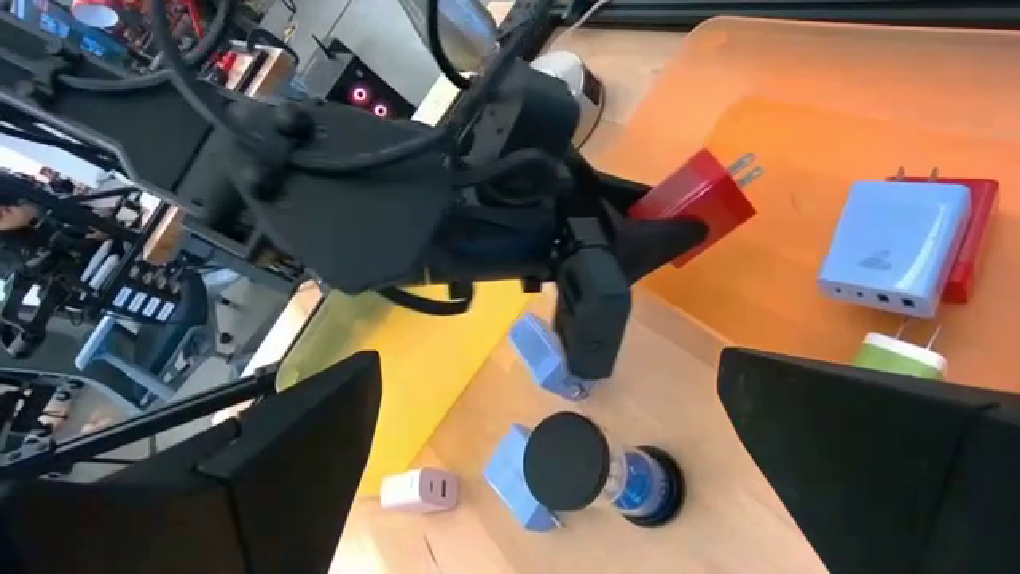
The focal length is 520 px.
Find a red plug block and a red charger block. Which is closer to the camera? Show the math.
Red plug block: pixel (698, 192), depth: about 27.8 cm
Red charger block: pixel (982, 188), depth: about 24.4 cm
Compare the depths: 24.4 < 27.8
Closer: red charger block
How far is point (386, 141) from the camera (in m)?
0.19
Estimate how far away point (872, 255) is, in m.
0.24
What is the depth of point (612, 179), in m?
0.30
